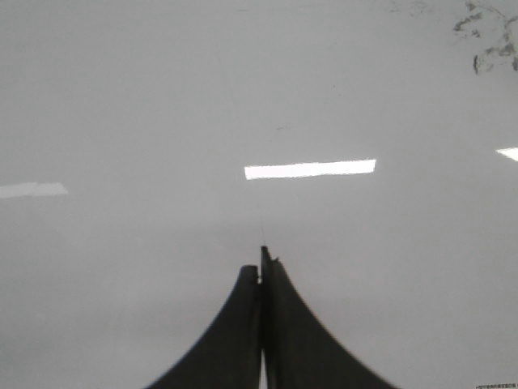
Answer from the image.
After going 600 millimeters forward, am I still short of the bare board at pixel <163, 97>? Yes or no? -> No.
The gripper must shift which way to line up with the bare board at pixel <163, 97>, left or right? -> Left.
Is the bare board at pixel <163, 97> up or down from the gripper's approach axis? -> Up.
